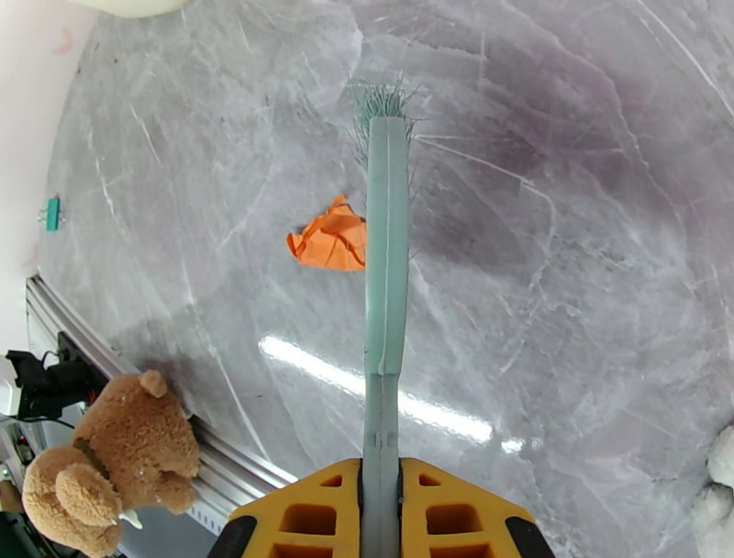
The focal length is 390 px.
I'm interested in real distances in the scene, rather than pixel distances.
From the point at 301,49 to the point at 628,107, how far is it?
25.8 centimetres

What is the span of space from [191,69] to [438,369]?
14.44 inches

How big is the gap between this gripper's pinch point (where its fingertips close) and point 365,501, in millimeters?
18

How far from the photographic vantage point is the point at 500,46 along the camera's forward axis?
226mm

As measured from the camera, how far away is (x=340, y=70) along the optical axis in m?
0.27

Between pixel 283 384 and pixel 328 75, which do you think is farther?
pixel 283 384

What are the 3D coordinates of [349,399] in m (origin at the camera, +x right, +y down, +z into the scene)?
(-0.021, 0.091, 0.287)

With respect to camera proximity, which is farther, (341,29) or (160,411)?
(160,411)

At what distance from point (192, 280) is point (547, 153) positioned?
313 millimetres

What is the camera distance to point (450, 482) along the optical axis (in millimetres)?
76

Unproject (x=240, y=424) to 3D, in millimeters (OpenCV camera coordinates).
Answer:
(-128, 135, 329)

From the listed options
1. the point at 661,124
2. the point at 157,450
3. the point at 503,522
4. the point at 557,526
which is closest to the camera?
the point at 503,522

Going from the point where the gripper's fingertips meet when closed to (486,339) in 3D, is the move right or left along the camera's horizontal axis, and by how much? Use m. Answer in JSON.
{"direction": "right", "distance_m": 0.070}

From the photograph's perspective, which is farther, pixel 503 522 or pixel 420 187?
pixel 420 187

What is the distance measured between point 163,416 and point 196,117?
29.3 cm

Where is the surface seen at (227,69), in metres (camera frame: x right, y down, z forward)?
(-0.139, -0.196, 0.301)

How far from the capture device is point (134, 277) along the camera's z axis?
36.4cm

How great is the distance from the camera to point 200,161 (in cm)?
31.7

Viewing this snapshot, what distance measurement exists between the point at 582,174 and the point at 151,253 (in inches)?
15.39

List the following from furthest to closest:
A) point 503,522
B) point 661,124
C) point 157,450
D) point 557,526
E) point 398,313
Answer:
point 157,450 > point 557,526 > point 661,124 > point 398,313 > point 503,522

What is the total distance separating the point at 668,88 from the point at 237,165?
0.35m

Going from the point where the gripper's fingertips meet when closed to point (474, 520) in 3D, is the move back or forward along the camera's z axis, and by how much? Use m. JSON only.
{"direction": "back", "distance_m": 0.023}

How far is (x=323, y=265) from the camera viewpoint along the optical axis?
0.27 meters

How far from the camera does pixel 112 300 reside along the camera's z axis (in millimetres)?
386

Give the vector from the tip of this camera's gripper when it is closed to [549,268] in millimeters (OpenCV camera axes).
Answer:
(108, -56, 143)

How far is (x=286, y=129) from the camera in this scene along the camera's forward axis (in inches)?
11.23

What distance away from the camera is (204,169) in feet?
1.04
